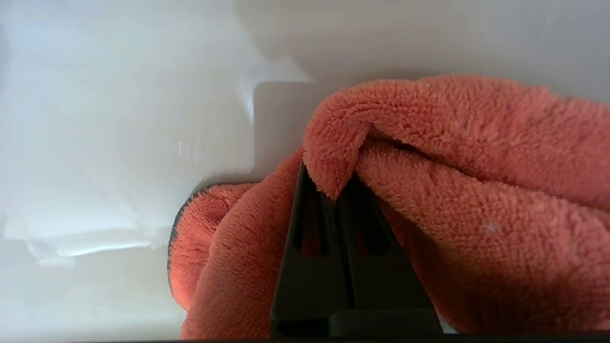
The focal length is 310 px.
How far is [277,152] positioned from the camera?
126 millimetres

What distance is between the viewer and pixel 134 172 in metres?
0.128

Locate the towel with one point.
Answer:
[457,190]

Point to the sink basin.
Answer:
[119,119]
